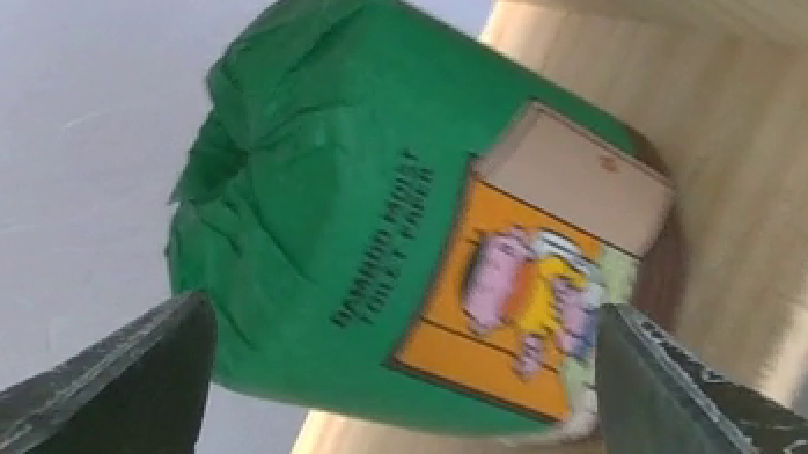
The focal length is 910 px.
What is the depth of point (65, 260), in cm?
45.4
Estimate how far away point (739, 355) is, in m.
0.232
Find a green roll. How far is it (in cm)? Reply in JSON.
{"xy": [383, 286], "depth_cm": 20.2}
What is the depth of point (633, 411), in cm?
11.7
